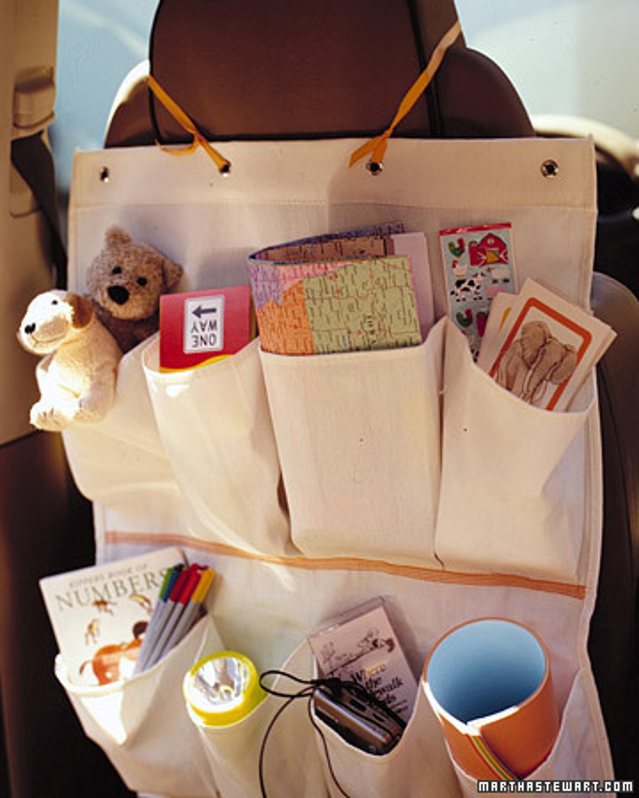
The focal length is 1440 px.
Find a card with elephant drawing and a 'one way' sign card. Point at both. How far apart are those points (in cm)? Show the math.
Card with elephant drawing: at (542, 346), depth: about 115.7 cm
'one way' sign card: at (203, 327), depth: about 124.8 cm
Difference across the image: about 28.0 cm
Depth difference = 124.8 - 115.7 = 9.1 cm
Straight-line distance = sqrt(difference across the image^2 + depth difference^2) = sqrt(28.0^2 + 9.1^2) = 29.4 cm
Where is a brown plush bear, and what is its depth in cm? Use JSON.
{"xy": [130, 286], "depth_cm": 127.4}
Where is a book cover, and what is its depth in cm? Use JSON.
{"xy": [105, 614], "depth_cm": 137.5}
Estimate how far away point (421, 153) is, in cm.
120.0
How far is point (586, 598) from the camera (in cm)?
120.8
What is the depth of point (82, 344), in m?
1.283
